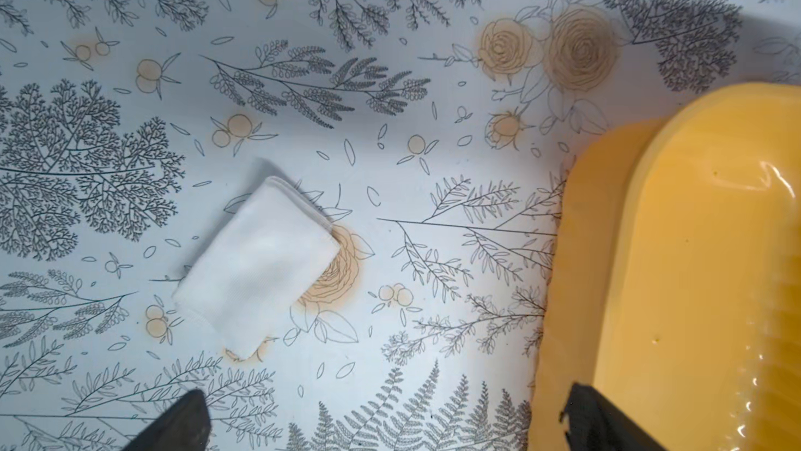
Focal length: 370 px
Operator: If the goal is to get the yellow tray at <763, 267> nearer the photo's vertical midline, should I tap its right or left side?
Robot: right
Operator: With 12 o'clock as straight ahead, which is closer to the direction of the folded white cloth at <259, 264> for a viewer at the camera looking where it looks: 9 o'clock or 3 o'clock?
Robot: 9 o'clock
